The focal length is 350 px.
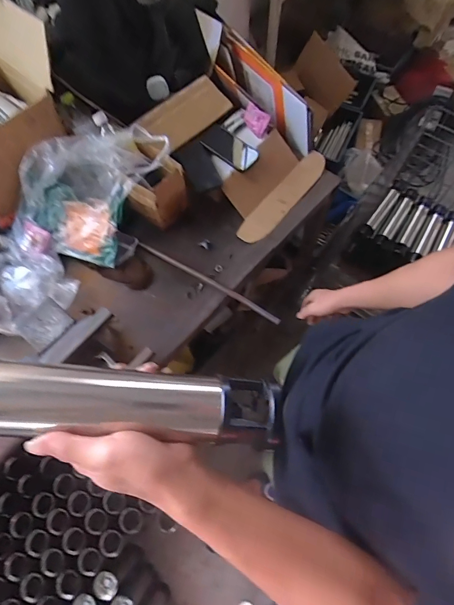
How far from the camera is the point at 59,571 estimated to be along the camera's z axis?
104.1cm

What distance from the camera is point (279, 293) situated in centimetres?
151.4

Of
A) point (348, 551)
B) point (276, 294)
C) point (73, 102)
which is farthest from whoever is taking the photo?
point (276, 294)

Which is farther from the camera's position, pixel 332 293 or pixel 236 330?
pixel 236 330

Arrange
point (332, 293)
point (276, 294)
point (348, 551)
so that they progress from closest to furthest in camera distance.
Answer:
1. point (348, 551)
2. point (332, 293)
3. point (276, 294)

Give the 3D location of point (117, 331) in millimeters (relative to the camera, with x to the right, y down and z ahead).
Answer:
(-263, 70, 837)

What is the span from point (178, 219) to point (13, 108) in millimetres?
497

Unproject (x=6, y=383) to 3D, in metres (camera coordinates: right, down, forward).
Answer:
(-0.182, 0.067, 0.289)

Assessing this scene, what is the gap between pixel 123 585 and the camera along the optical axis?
3.435 ft

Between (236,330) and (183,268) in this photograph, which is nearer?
(183,268)

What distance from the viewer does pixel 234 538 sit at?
11.18 inches

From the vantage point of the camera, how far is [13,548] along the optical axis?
1059 millimetres

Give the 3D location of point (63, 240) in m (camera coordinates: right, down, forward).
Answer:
(-0.405, -0.153, 0.866)

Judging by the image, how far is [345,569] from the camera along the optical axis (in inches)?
12.05

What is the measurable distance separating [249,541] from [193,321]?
60.8 cm

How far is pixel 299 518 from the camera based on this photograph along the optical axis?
1.107 ft

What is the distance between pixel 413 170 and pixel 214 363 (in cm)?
156.5

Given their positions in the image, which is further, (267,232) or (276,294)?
(276,294)

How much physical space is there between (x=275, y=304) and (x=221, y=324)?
0.253 metres

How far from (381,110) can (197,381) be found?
2.433 meters

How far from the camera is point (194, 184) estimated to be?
0.919 metres

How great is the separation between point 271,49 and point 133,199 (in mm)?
1709

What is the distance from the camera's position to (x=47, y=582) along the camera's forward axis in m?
1.032
